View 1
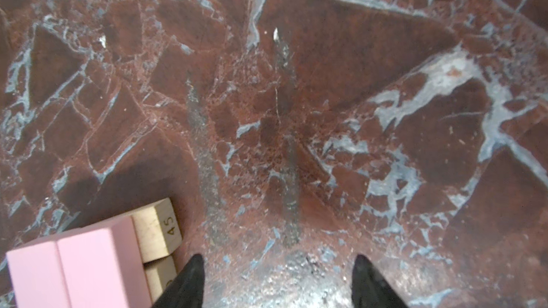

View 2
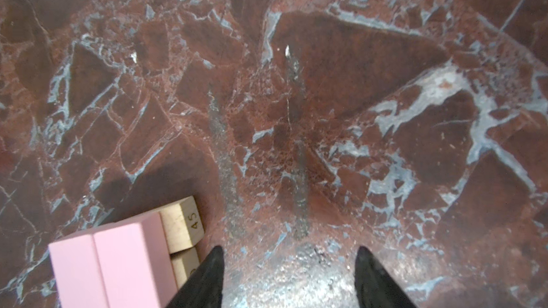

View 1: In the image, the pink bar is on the left.
